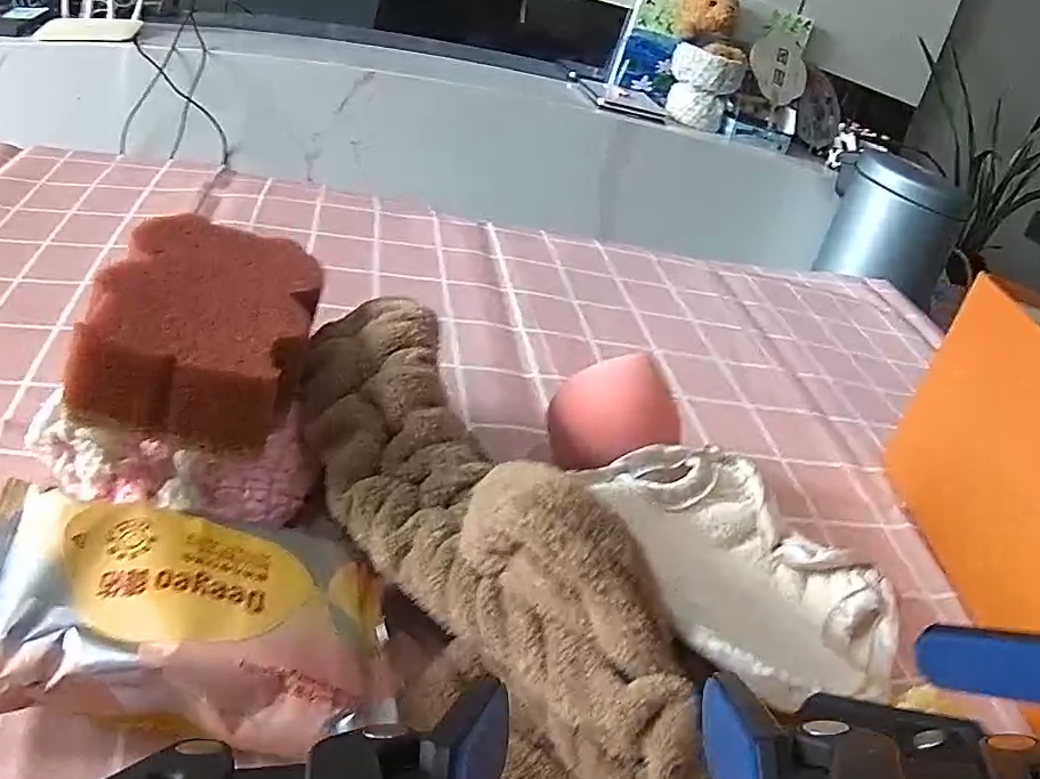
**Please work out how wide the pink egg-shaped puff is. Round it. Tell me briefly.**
I'd put it at 5 cm.

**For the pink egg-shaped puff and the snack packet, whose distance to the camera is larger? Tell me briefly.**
The pink egg-shaped puff, it's more distant.

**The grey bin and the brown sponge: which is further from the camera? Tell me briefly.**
It would be the grey bin.

